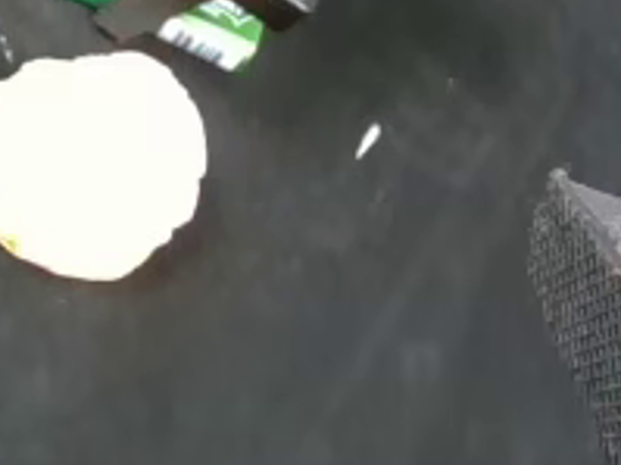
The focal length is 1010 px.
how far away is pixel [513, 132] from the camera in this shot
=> 46.2 centimetres
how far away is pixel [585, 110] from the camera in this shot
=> 48.9 centimetres
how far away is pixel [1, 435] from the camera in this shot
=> 29.7 centimetres
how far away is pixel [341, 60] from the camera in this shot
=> 43.3 centimetres
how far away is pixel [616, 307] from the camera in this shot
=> 11.7 centimetres
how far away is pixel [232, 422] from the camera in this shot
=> 33.9 centimetres
